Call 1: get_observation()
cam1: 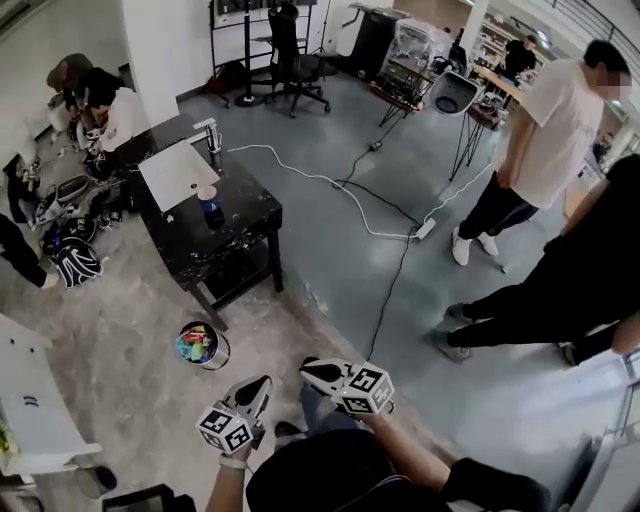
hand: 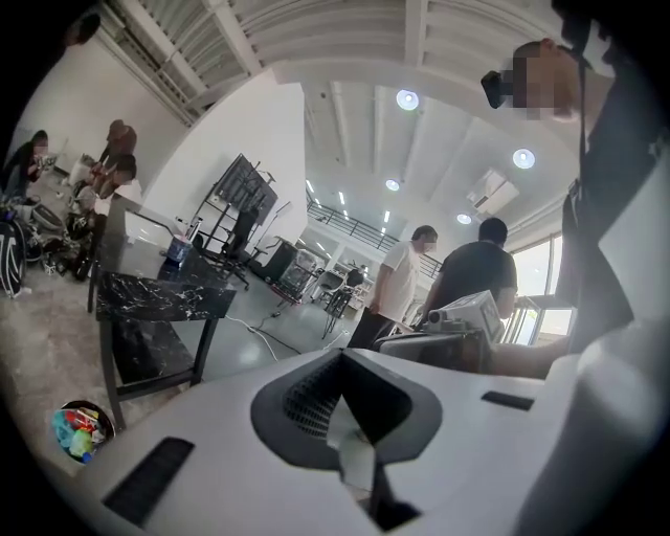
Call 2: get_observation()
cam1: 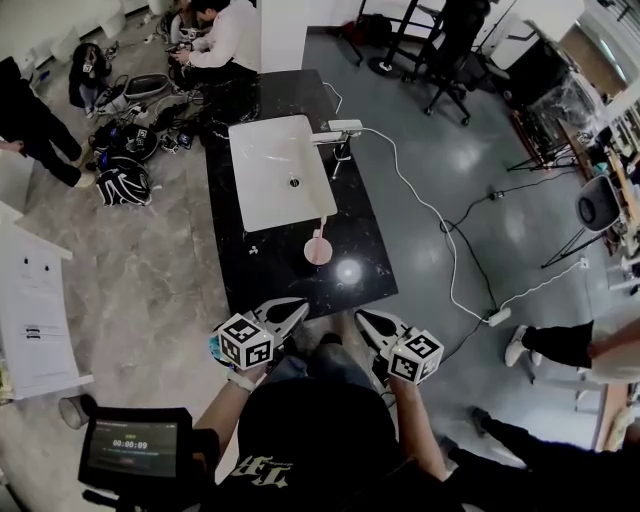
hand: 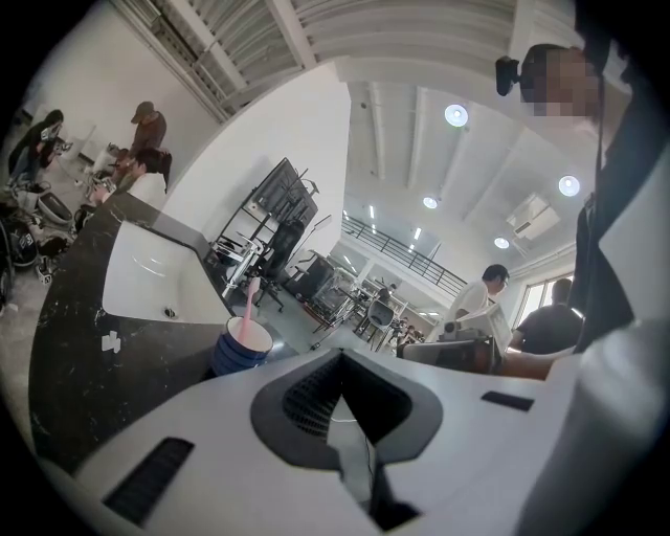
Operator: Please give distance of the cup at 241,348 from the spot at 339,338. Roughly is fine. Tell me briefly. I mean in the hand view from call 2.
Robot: Roughly 2.7 metres in a straight line.
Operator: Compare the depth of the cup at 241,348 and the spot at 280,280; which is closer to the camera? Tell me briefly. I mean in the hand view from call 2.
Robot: The closer one is the cup at 241,348.
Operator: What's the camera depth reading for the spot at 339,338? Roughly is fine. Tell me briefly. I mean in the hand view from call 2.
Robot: 2.6 metres or so.
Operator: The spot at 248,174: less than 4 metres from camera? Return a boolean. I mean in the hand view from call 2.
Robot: true
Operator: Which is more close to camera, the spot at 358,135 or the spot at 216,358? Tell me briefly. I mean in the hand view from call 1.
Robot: That's the spot at 216,358.
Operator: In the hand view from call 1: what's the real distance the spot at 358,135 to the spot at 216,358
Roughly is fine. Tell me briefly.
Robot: The distance is about 7.7 metres.
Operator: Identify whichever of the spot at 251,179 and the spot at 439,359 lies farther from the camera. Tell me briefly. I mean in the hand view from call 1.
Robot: The spot at 251,179 is the farther one.
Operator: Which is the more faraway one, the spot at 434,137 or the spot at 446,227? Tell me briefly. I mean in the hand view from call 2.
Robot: The spot at 446,227 is further away.
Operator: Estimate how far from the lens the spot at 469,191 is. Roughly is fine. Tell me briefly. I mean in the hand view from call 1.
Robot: It's about 4.5 metres away.
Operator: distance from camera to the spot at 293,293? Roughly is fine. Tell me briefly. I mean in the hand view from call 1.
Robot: Somewhere near 3.1 metres.
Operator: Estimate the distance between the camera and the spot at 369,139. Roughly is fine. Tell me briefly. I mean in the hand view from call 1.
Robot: It's 5.3 metres away.
